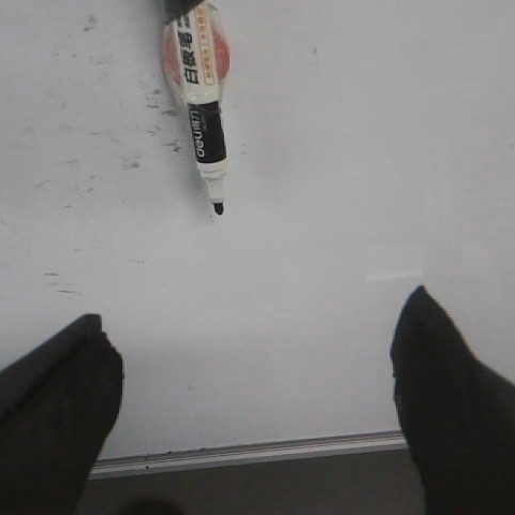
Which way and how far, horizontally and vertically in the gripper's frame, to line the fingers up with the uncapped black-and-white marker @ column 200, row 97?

0.9 in left, 1.9 in up.

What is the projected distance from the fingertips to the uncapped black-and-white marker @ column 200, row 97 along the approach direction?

Approx. 5.3 in.

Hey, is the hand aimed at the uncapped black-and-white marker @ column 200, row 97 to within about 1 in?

No.

